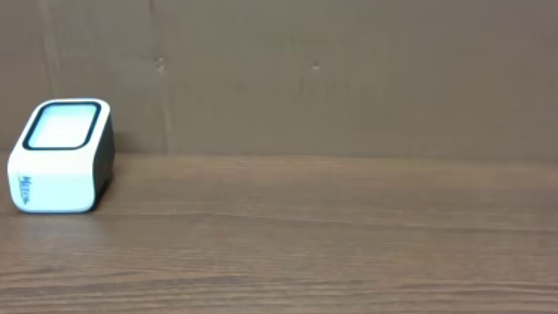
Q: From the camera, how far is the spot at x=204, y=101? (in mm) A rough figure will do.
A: Depth: 623 millimetres.
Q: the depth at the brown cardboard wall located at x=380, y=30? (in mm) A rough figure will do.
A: Estimated at 580 millimetres.
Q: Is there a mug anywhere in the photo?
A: No, there is no mug in the photo.
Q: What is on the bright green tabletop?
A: The tabletop is brown; a small white-and-dark object sits on it.
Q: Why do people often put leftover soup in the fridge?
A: Keeping it cold slows the growth of bacteria, so it stays safe to eat for longer.
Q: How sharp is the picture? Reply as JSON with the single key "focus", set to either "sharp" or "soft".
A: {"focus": "soft"}
